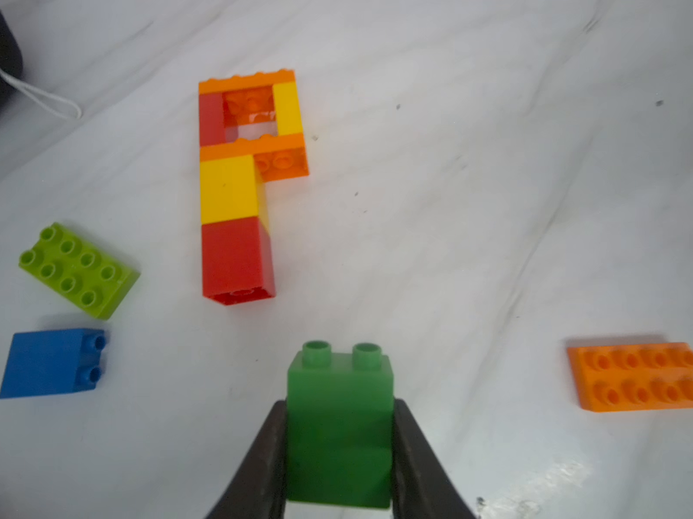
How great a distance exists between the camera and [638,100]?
0.23 meters

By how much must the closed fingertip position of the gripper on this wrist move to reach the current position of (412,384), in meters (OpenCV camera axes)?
(0.040, 0.019, 0.074)

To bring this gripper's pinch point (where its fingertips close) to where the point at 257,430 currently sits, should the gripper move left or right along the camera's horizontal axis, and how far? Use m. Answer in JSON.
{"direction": "left", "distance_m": 0.047}

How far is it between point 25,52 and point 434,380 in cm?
39.0

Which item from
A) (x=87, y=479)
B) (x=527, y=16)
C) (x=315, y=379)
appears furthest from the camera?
(x=527, y=16)

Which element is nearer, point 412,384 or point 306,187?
point 412,384

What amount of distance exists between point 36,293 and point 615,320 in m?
0.36

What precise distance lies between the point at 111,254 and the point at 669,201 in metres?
0.38

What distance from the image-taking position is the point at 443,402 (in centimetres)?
16.8

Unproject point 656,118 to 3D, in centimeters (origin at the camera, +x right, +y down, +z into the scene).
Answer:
(23.8, -10.2, 22.7)

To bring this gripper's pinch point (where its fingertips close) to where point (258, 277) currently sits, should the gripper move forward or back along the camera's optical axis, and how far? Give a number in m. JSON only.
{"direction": "forward", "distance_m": 0.057}

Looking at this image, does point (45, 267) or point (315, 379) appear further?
point (45, 267)

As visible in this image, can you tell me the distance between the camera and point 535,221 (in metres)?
0.20

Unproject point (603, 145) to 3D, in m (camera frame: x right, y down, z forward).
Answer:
(0.191, -0.080, 0.219)

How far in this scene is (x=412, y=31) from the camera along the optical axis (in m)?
0.25

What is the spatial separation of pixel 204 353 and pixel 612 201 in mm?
286

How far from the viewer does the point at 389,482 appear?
3.26 inches

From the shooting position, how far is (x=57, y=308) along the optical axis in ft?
0.58

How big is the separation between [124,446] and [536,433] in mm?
226

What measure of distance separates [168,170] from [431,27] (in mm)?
241

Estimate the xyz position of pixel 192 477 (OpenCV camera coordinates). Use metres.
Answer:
(-0.082, 0.108, 0.155)

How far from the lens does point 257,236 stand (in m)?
0.16

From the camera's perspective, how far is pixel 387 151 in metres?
0.21

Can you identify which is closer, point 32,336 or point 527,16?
point 32,336

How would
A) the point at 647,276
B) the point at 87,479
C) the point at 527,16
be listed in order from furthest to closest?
the point at 527,16 > the point at 647,276 > the point at 87,479

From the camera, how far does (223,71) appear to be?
9.02 inches

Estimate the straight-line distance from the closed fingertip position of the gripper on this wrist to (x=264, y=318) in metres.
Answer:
0.10
